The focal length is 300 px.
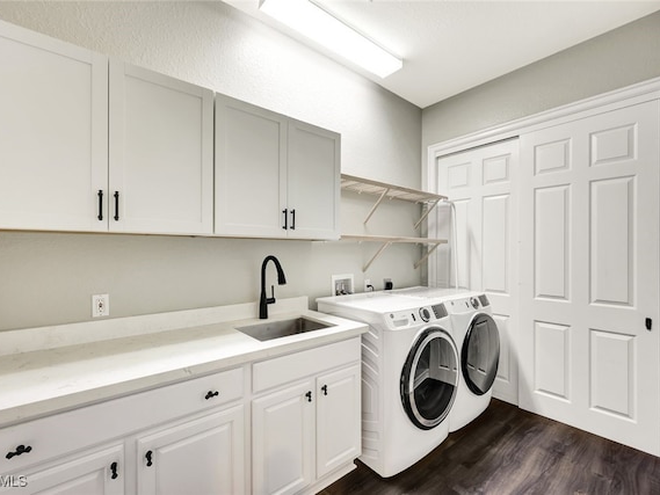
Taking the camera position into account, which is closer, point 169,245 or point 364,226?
point 169,245

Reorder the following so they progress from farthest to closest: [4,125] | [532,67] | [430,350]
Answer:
[532,67] > [430,350] > [4,125]

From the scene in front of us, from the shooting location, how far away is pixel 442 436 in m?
2.13

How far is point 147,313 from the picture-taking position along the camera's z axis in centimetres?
161

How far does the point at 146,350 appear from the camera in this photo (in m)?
1.34

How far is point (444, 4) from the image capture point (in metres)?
1.98

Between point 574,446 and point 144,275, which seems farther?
point 574,446

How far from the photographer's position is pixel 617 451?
210 cm

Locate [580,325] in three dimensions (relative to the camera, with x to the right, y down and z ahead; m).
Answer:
(1.88, 0.58, 2.37)

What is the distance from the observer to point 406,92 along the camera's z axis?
304cm

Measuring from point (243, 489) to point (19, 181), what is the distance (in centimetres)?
156

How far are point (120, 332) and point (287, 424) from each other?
98 centimetres

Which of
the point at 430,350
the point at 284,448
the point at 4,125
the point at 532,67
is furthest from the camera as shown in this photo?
the point at 532,67

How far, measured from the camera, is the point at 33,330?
131 cm

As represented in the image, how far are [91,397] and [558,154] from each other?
325 cm

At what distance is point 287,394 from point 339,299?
93cm

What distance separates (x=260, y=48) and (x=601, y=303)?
305cm

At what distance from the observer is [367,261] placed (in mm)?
2781

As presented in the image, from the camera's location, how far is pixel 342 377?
1743 millimetres

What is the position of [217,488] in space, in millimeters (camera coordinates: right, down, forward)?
(-484, 1031, 1276)

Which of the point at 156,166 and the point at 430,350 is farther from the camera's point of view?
the point at 430,350

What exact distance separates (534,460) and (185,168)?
2.74 metres

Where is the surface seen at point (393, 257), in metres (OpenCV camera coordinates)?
(0.62, 0.10, 3.03)
